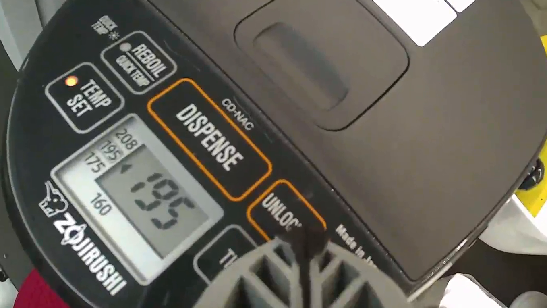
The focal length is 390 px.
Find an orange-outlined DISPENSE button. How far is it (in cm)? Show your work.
Location: (197, 124)
Opposite edges: (165, 89), (256, 186)
Span in pixels = sqrt((256 - 165)^2 + (186 - 89)^2) = 133 px
Actual span ≈ 4.4 cm
Distance from the camera = focal length * actual span / span in pixels = 390 * 4.4 / 133 = 12.9 cm
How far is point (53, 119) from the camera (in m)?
0.117
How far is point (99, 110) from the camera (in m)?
0.121
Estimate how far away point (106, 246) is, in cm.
10.7
